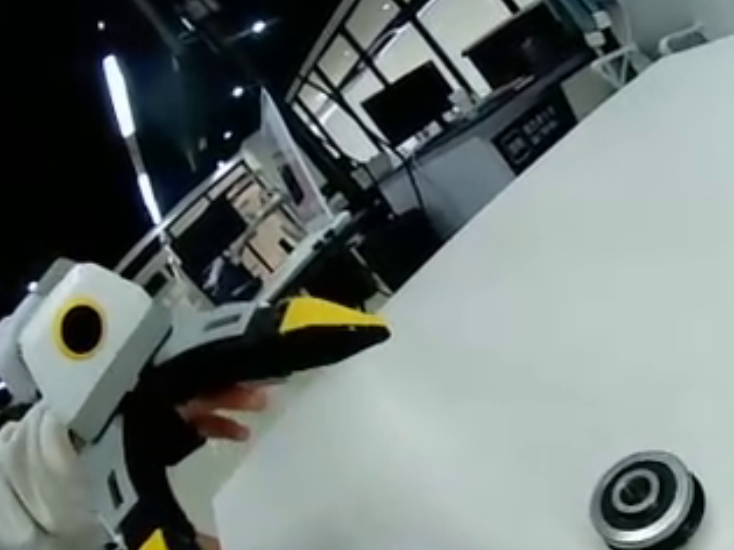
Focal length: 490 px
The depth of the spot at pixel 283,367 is 23.5 centimetres.
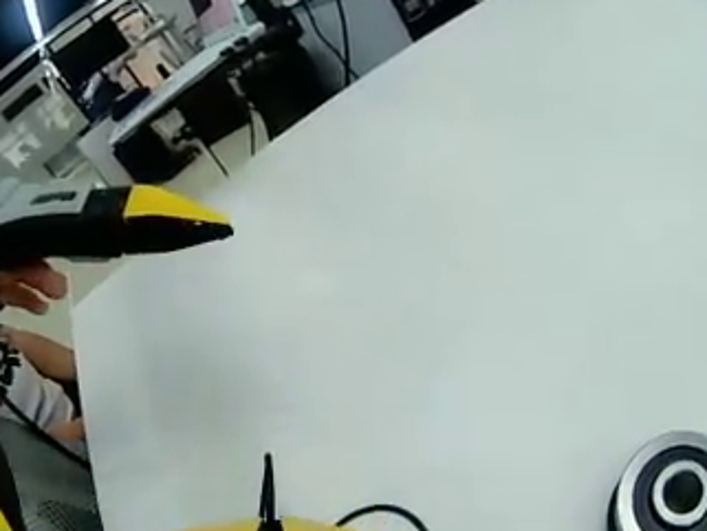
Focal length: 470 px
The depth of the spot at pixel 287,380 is 22.9 centimetres.
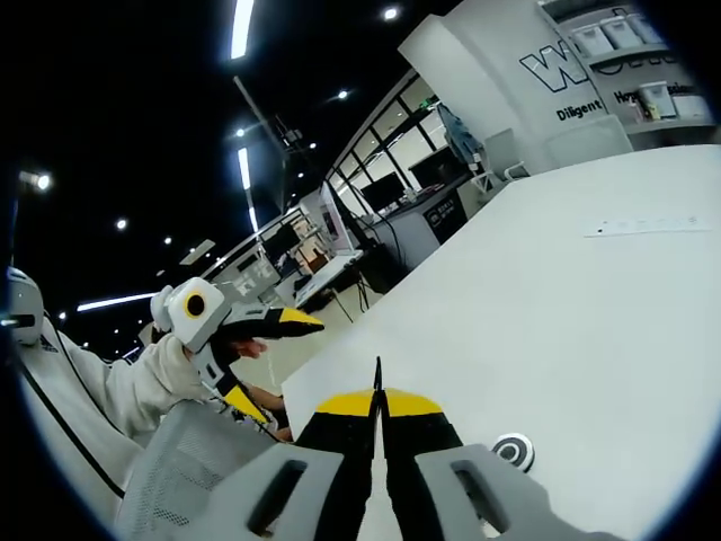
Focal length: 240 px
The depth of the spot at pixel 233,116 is 190.7 centimetres.
